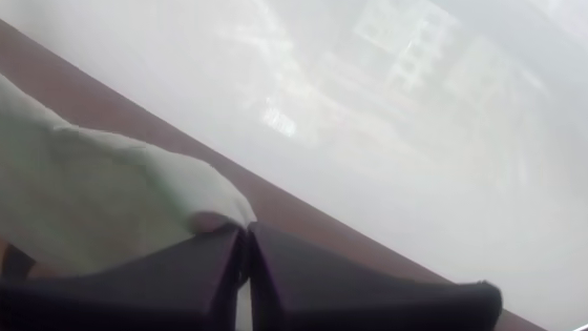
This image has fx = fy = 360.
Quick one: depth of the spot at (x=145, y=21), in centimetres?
37.6 cm.
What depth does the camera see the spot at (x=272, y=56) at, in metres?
0.370 m.
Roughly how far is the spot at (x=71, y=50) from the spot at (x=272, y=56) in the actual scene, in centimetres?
22.9 cm.
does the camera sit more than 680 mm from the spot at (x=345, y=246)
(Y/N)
N.
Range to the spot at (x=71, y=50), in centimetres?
33.4 cm.
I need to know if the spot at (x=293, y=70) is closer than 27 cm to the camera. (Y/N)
N.
